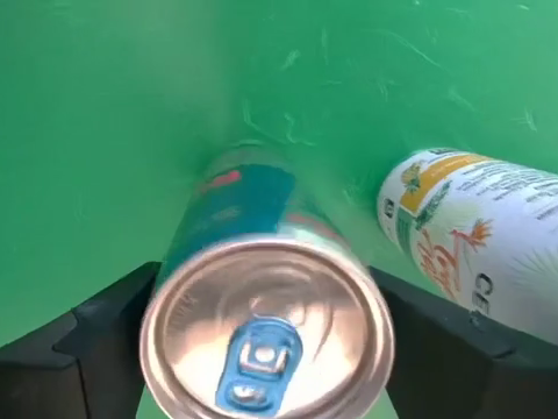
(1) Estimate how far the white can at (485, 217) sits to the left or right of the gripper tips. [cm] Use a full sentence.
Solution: The left/right displacement of the white can at (485, 217) relative to the tool tip is 7.3 cm to the right.
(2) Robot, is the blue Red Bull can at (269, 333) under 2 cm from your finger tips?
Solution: no
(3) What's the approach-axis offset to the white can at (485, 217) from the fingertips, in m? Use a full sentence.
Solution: The along-axis distance from the fingertips to the white can at (485, 217) works out to 0.015 m.
